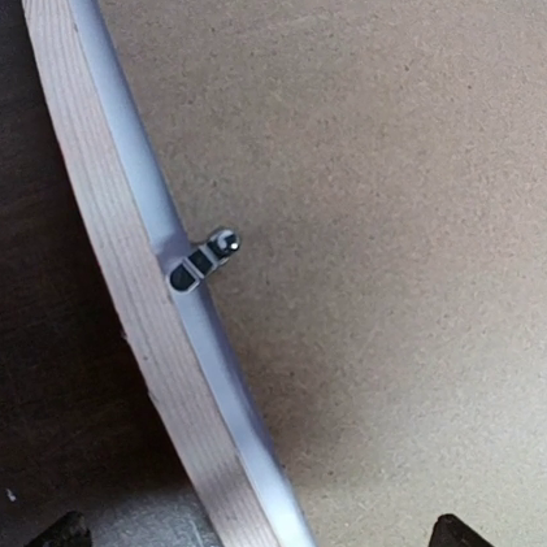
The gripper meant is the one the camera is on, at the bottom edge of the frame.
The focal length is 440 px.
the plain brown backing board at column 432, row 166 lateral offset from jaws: Right 6.5 centimeters.
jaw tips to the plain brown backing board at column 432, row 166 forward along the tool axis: 9.8 centimeters.
